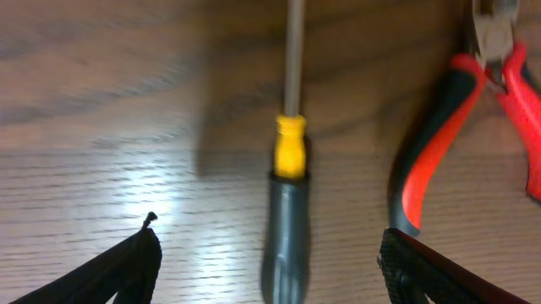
claw alignment to the yellow-and-black screwdriver - Right: 1 centimeter and down: 3 centimeters.
the pliers at pixel x=491, y=64 forward distance from tips along the tool axis - 3 centimeters.
the pliers at pixel x=491, y=64 in-plane gripper correction - Right: 8 centimeters and up: 6 centimeters.
